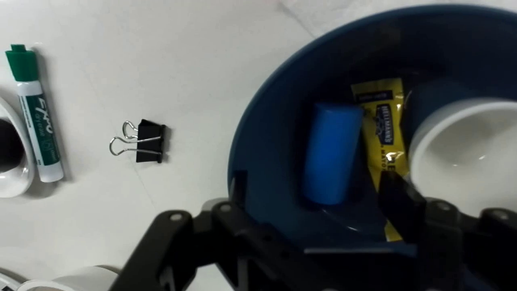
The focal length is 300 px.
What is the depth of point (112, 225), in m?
0.30
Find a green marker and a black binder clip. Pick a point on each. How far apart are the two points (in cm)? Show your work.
Green marker: pixel (38, 117), depth ≈ 25.3 cm
Black binder clip: pixel (150, 141), depth ≈ 23.6 cm
Gap across the image ≈ 10.3 cm
Depth gap = 25.3 − 23.6 = 1.7 cm
Straight-line distance = √(gap across the image² + depth gap²) = √(10.3² + 1.7²) = 10.4 cm
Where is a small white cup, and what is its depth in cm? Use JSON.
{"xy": [468, 158], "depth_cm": 18.3}
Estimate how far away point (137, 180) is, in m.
0.27
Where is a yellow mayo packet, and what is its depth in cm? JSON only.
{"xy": [381, 121], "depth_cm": 17.8}
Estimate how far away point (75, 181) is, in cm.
29.0
